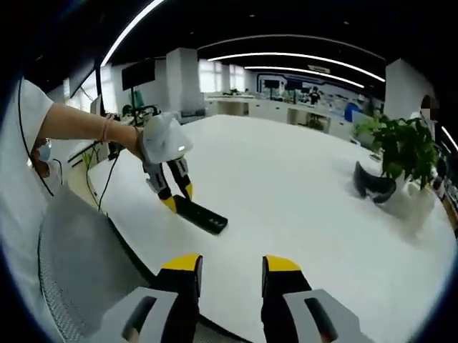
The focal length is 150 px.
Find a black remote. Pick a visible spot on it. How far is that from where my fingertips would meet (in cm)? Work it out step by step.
Where the fingertips would meet: at (242, 242), depth ≈ 12.8 cm
Black remote: at (210, 221), depth ≈ 29.1 cm
Ahead = object depth − fingertip depth = 29.1 − 12.8 = 16.3 cm
Right of the fingertips ≈ -4.9 cm
Down from the fingertips ≈ 2.5 cm
Distance = √(ahead² + right² + down²) = √(16.3² + (-4.9)² + 2.5²) = 17.2 cm
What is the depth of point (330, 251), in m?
0.227
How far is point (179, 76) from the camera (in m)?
2.170
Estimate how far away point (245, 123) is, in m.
0.945
